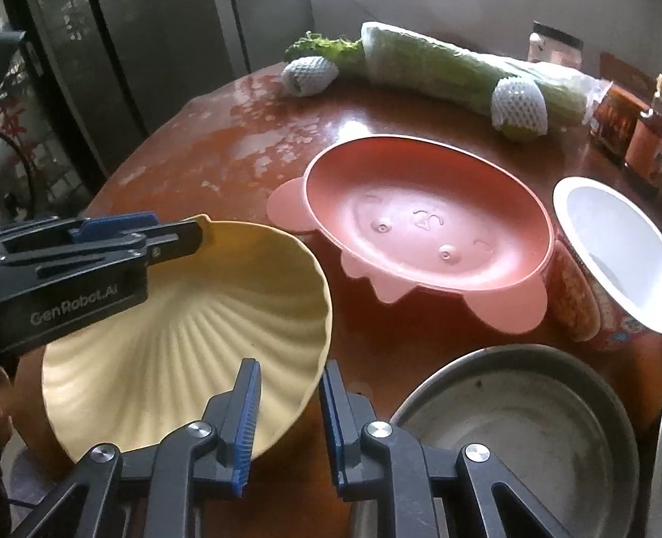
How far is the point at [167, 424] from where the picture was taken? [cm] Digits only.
11.7
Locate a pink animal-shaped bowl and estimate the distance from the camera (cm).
[423, 232], 19.7 cm
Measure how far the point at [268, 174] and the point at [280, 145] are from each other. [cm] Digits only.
4.8
